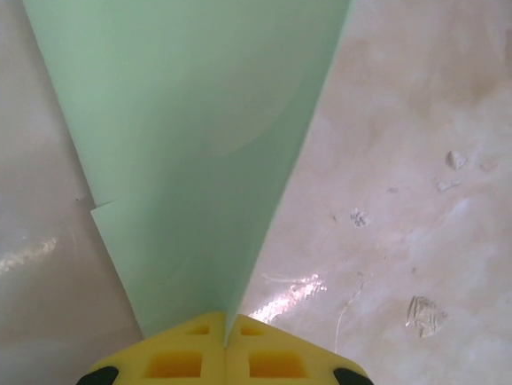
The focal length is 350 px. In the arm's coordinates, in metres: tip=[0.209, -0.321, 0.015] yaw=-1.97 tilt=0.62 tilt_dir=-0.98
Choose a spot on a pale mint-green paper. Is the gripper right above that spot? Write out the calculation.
Pale mint-green paper: at (188, 87)
Going straight down, the gripper lands at: (221, 327)
Error right in the picture: about -0.010 m
Error up in the picture: about 0.067 m
Picture right, in the arm's axes = (cos(yaw), sin(yaw)) = (cos(-1.97), sin(-1.97)) = (-0.389, -0.921)
Picture up, in the arm's axes = (-sin(yaw), cos(yaw)) = (0.921, -0.389)
Move = error right * picture right + error up * picture up = -0.010 * (-0.389, -0.921) + 0.067 * (0.921, -0.389) = (0.066, -0.017) m
New position = tip + move = (0.209, -0.321) + (0.066, -0.017) = (0.275, -0.338) m
Length of the move = sqrt(0.066^2 + (-0.017)^2) = 0.068 m
Lined up (within 0.02 m)? 0.068 >= 0.02, so no
